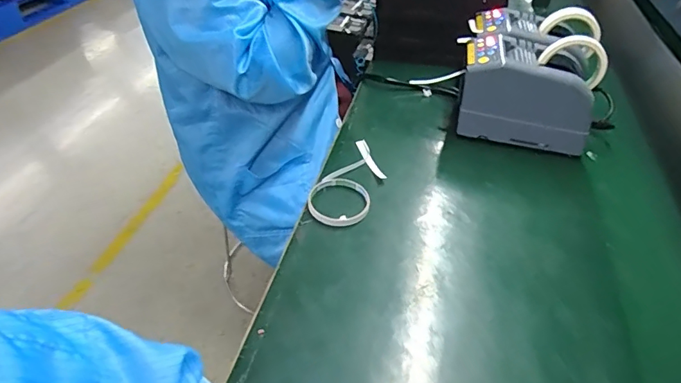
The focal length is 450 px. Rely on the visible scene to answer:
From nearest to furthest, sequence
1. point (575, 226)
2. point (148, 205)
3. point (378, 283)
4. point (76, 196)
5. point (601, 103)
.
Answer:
point (378, 283) → point (575, 226) → point (601, 103) → point (148, 205) → point (76, 196)

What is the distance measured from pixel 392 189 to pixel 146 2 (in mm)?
475

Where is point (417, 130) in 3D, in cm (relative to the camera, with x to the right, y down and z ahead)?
(12.6, -9.9, 73.4)

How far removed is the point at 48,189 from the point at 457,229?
1.664m

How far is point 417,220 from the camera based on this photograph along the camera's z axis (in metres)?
0.577

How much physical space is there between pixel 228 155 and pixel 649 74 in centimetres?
141.9

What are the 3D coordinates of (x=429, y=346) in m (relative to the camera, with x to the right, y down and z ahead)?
(0.090, 0.156, 0.457)

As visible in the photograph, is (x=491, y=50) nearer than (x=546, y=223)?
No

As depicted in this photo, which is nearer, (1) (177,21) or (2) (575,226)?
(2) (575,226)

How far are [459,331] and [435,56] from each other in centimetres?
59.1

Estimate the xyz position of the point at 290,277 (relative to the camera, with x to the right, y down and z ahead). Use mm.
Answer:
(-56, 96, 512)

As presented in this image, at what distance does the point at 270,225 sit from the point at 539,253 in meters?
0.498

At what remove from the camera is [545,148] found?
2.285ft

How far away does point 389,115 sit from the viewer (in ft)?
2.498

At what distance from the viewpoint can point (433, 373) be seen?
44.0 centimetres

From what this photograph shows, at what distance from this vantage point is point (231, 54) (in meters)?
0.639

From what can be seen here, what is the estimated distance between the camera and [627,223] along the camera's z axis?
0.598 metres

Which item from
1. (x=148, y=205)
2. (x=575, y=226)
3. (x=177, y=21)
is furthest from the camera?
(x=148, y=205)

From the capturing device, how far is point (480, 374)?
440mm

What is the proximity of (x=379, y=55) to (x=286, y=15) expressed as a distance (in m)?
0.261

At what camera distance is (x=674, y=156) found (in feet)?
4.619

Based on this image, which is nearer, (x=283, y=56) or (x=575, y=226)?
(x=575, y=226)

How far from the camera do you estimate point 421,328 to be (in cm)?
46.9
